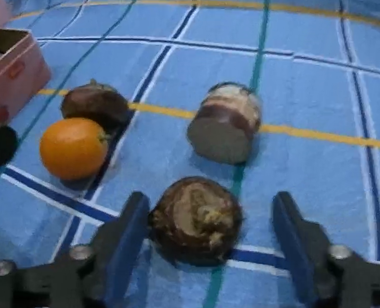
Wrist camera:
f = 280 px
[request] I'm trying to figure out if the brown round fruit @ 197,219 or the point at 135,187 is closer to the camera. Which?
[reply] the brown round fruit @ 197,219
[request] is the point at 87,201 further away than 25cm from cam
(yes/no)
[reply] no
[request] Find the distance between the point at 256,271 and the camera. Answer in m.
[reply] 0.115m
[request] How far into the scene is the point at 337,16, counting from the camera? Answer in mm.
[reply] 224mm
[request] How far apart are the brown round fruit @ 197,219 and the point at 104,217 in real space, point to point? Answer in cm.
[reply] 5.6cm
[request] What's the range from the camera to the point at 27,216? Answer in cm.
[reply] 14.3cm
